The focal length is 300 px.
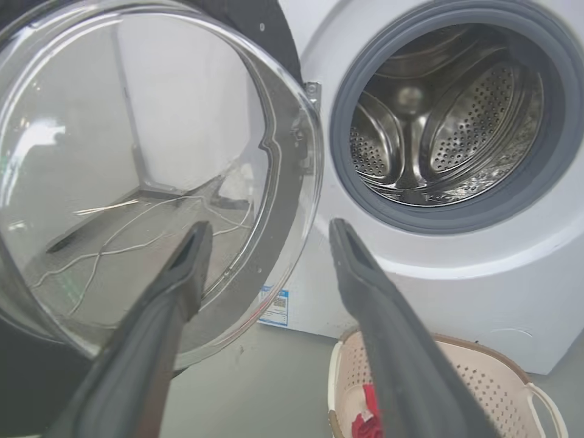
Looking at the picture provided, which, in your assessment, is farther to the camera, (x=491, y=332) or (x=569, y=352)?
(x=569, y=352)

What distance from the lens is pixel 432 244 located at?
53.3 cm

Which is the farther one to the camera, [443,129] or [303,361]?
[443,129]

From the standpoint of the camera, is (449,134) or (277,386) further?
(449,134)

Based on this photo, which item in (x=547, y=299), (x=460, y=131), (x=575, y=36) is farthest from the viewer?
(x=460, y=131)

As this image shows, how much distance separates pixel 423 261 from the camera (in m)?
0.55

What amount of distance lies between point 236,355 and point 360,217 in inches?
16.23

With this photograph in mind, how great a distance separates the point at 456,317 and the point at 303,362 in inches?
12.57

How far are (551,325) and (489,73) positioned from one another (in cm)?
53.8

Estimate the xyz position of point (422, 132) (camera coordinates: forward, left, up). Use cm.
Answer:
(80.5, -34.5, 22.9)

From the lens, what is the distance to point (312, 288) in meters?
0.62

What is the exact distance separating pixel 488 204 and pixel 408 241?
0.14 meters

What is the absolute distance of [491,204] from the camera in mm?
491

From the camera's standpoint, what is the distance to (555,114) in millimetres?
414

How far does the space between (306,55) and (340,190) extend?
21.8cm

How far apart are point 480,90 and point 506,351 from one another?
1.884 feet

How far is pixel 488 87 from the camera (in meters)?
0.70

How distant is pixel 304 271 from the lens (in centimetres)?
59.8

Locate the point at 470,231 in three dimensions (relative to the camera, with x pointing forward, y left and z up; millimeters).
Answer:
(509, -295, -20)

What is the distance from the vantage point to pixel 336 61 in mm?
427

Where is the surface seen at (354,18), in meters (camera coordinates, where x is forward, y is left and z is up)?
(0.397, -0.084, 0.271)

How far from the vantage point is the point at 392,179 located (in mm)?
873

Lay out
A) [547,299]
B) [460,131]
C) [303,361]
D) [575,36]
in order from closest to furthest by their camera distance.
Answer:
[575,36] < [547,299] < [303,361] < [460,131]
